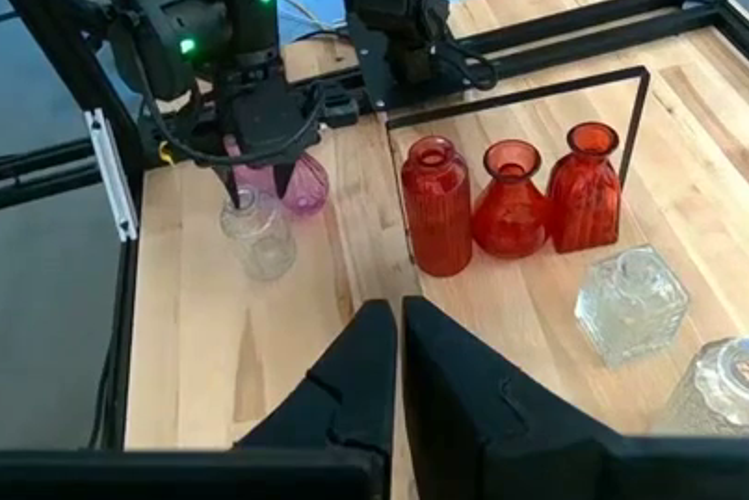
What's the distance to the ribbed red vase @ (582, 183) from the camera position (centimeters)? I'd estimate 47.0 cm.
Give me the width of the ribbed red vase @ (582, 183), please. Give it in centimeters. Close to 5.3 cm.
